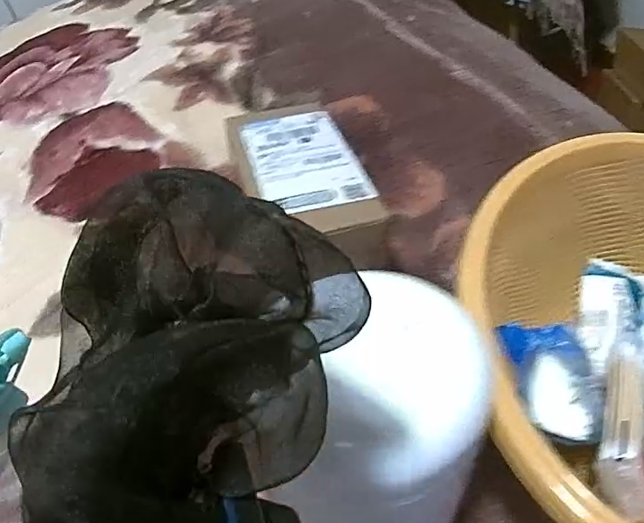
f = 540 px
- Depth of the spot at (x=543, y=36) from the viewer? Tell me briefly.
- Somewhere near 141.0 cm.
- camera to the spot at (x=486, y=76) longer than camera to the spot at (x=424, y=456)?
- Yes.
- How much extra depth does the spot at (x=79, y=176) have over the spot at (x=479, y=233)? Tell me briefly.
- About 24.2 cm further away.
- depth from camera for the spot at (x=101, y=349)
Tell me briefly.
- About 9.8 cm.
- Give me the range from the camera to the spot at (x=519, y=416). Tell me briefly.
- 20.6 cm.
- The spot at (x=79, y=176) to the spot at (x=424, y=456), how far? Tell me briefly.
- It comes to 48.6 cm.
